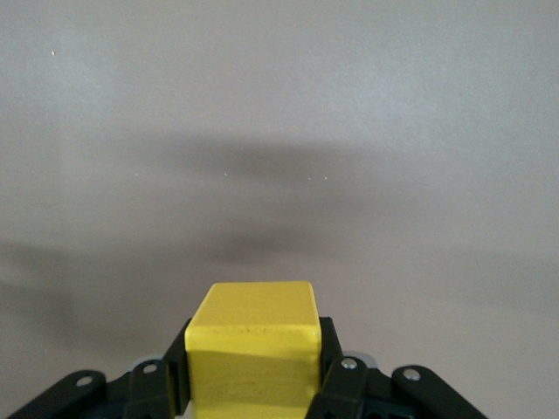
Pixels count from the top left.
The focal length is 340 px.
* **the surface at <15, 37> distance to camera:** 352 millimeters.
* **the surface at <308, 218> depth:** 352 millimeters.
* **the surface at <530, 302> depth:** 337 millimeters.
